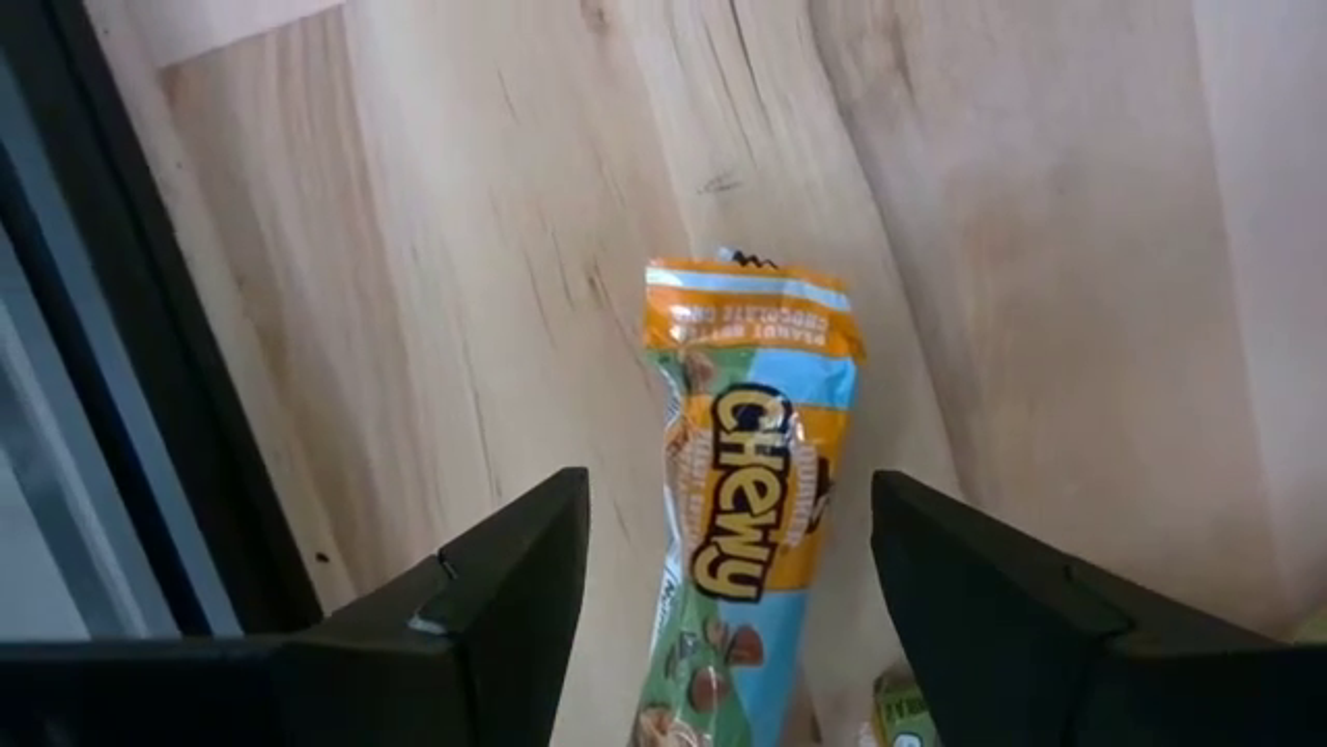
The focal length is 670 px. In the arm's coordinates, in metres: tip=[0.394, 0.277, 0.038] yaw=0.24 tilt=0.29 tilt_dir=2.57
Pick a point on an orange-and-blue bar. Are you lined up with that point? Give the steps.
Orange-and-blue bar: at (751, 457)
Where the gripper would land: (731, 497)
Gap right in the picture ≈ 0.003 m
Gap up in the picture ≈ 0.008 m
Picture right, in the arm's axes = (cos(yaw), sin(yaw)) = (cos(0.24), sin(0.24)) = (0.971, 0.238)
Picture up, in the arm's axes = (-sin(yaw), cos(yaw)) = (-0.238, 0.971)
Move = gap right · picture right + gap up · picture up = 0.003 · (0.971, 0.238) + 0.008 · (-0.238, 0.971) = (0.001, 0.008) m
Target = tip + move = (0.394, 0.277) + (0.001, 0.008) = (0.395, 0.285) m
Length of the move = √(0.001² + 0.008²) = 0.008 m
Lined up (within 0.02 m)? 0.008 < 0.02, so yes
